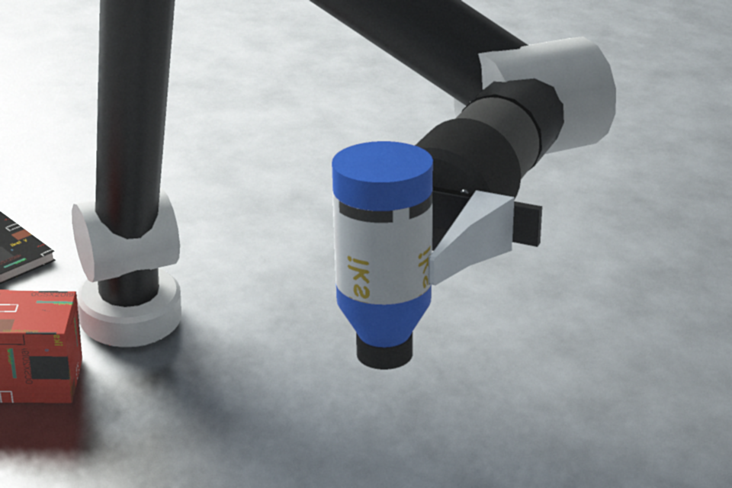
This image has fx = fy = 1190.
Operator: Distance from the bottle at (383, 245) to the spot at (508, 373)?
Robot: About 57.7 cm.
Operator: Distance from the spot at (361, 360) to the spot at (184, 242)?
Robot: About 68.8 cm.
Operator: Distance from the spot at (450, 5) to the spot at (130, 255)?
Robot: About 43.4 cm.
